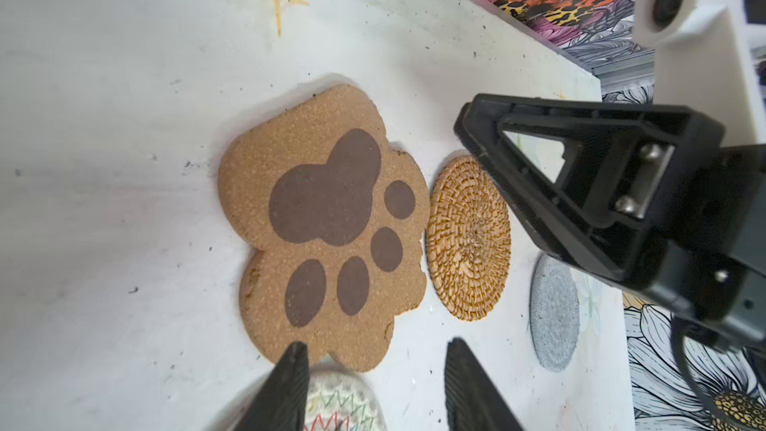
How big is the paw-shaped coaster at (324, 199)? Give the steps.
Actual span ≈ 11.8 cm
Edges: (307, 101), (355, 370)
Apparent span = √((355 - 307)² + (370 - 101)²) = 273 px
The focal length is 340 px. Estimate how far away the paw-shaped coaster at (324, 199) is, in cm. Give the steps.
Depth = focal length × actual span / apparent span = 340 × 11.8 / 273 = 14.7 cm
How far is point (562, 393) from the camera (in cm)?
34.1
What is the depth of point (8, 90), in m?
0.094
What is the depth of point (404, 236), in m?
0.191
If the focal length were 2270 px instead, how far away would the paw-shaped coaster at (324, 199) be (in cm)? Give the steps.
Depth = focal length × actual span / apparent span = 2270 × 11.8 / 273 = 98.1 cm
